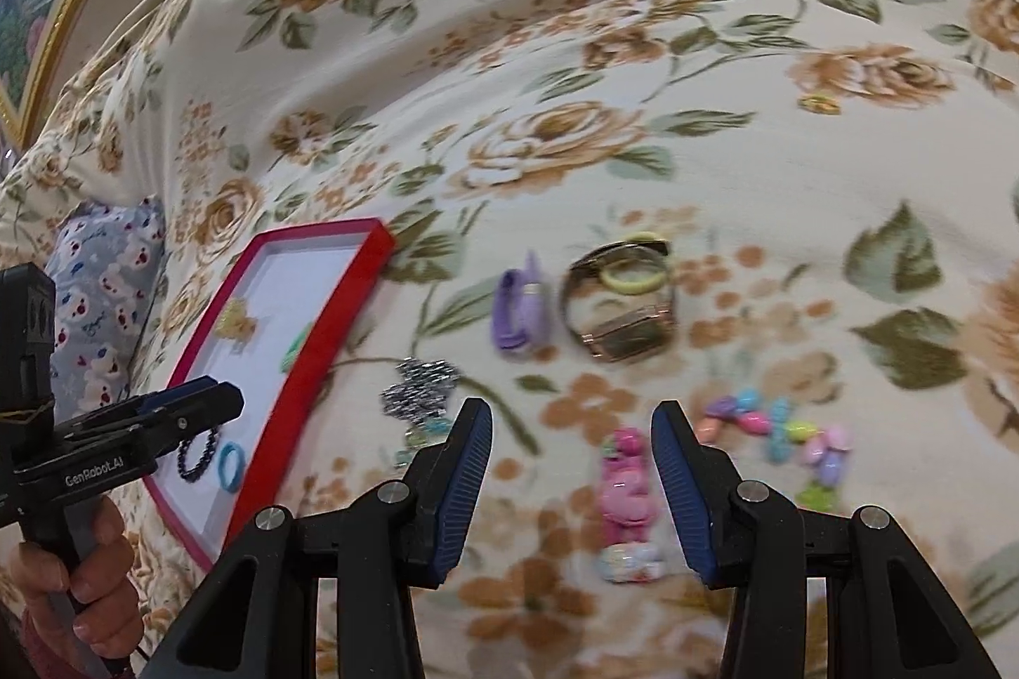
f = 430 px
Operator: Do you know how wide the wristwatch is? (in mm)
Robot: 59 millimeters.
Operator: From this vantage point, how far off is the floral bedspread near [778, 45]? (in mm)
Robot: 311 millimeters.
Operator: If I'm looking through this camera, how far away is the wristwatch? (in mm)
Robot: 192 millimeters.
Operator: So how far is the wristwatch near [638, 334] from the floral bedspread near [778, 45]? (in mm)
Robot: 317 millimeters.
